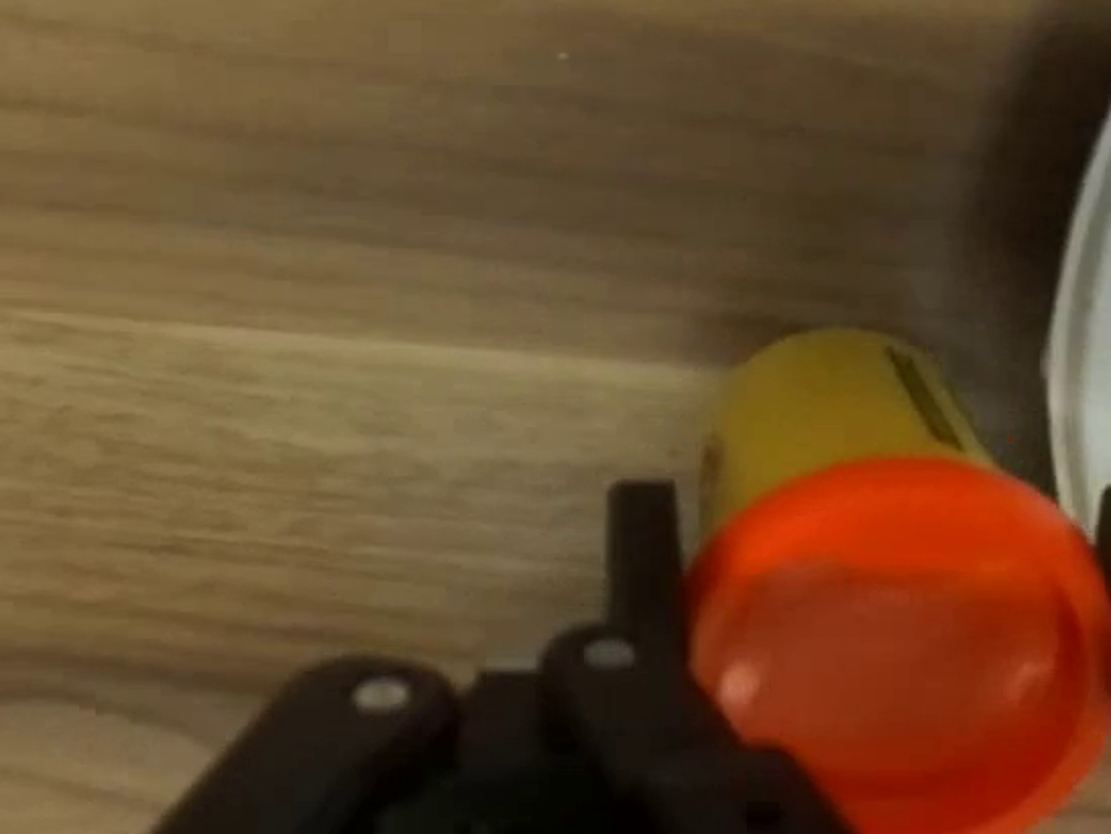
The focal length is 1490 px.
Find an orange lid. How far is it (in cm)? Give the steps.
Position in the image: (902, 609)
Edge pixels: (770, 492), (1070, 792)
Size in the image = √((1070 - 770)² + (792 - 492)²) = 424 px
Real size ≈ 4.5 cm
Depth = focal length · real size / size in the image = 1490 · 4.5 / 424 = 15.8 cm
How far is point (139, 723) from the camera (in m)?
0.253
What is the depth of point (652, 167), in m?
0.208
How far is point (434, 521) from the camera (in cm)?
23.4
